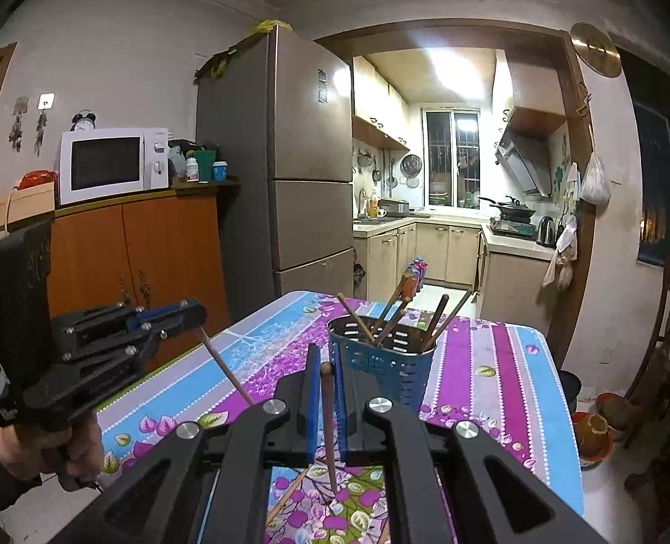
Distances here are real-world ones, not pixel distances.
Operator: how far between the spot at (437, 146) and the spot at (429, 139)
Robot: About 145 mm
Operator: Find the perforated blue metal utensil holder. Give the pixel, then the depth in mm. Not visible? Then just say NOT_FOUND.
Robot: (383, 360), 327 mm
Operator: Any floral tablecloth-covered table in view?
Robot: Yes
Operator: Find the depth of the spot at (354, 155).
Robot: About 2732 mm
